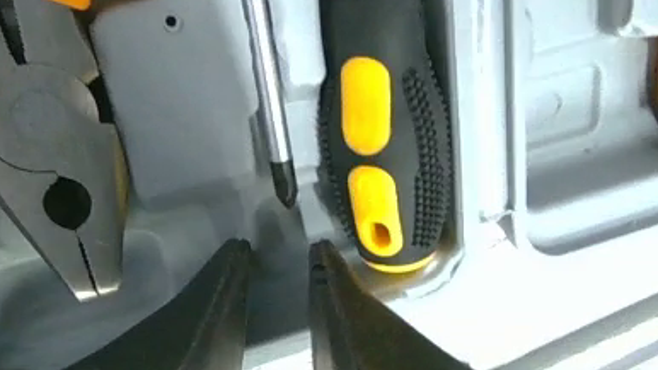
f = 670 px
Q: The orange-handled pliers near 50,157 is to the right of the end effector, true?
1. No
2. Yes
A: 1
